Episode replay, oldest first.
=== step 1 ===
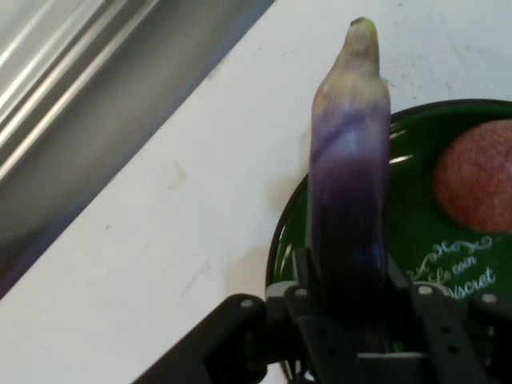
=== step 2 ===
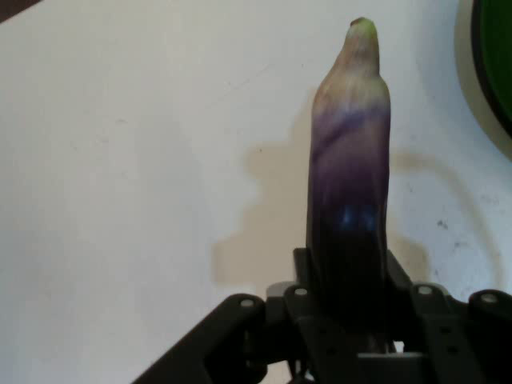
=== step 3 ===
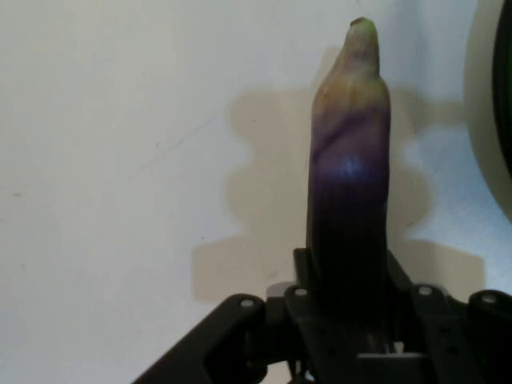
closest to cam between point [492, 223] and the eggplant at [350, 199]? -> the eggplant at [350, 199]
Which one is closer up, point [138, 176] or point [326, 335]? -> point [326, 335]
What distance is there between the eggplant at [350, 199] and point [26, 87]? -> 0.220 meters
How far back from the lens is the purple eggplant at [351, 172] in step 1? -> 0.149 meters
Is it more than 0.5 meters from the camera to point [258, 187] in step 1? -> no
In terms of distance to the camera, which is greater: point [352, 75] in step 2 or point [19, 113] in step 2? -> point [19, 113] in step 2
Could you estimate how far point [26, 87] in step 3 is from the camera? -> 0.286 meters
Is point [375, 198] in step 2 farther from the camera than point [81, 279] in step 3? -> no
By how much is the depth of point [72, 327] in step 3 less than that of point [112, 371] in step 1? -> 0.083 meters
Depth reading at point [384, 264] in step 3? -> 0.155 meters
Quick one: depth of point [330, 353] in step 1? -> 0.102 meters
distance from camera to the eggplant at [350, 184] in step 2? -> 0.154 meters
